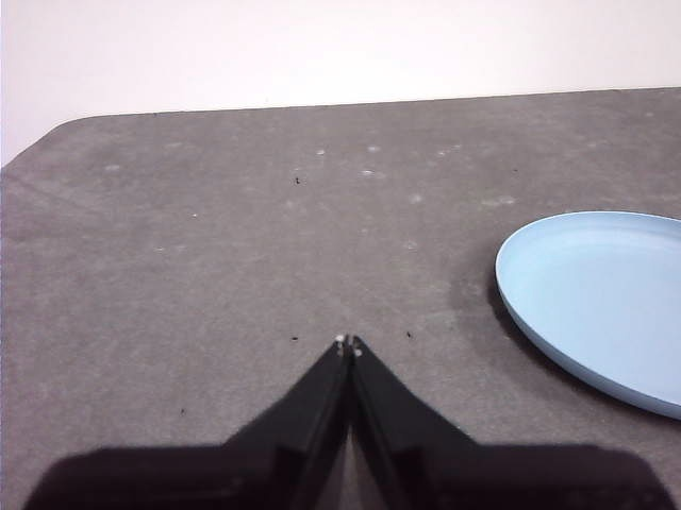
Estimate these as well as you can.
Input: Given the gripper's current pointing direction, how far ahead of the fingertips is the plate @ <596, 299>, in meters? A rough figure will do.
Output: 0.18m
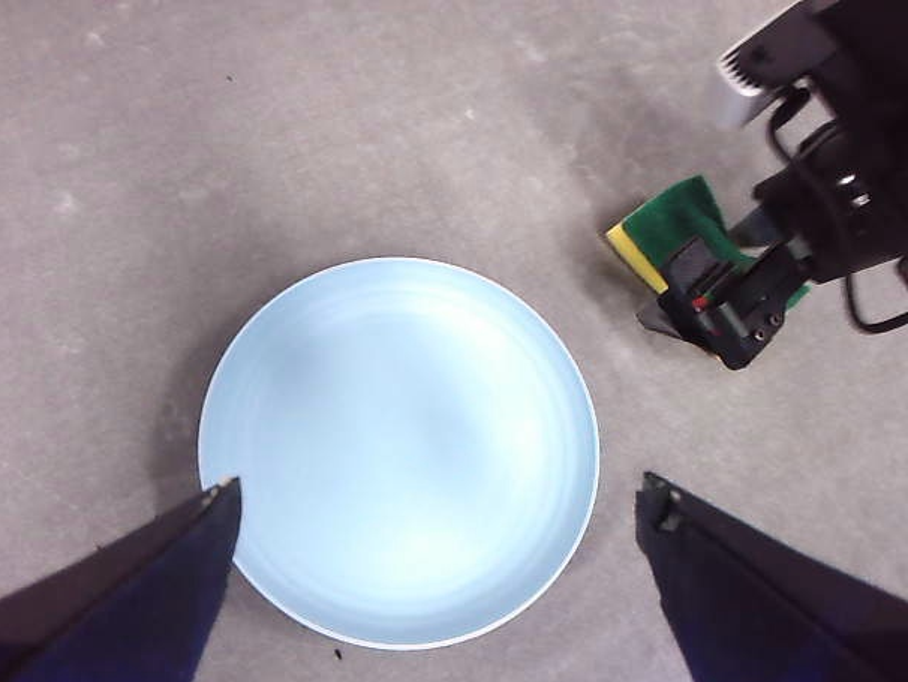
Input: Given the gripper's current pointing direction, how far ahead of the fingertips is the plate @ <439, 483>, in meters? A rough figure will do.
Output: 0.20m
